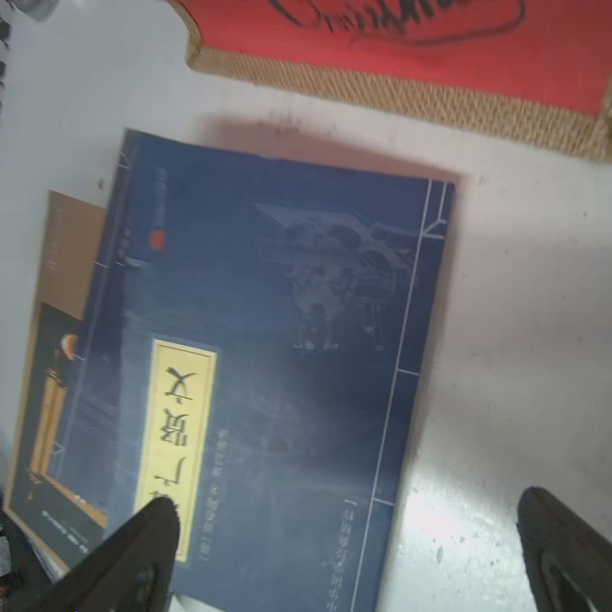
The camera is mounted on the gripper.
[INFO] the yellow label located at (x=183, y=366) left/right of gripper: left
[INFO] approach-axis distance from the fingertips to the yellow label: 61 millimeters
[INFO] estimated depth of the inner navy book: 142 millimeters
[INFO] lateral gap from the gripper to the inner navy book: left 31 millimeters
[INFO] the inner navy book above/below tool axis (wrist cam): up 2 millimeters
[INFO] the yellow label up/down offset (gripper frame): up 3 millimeters
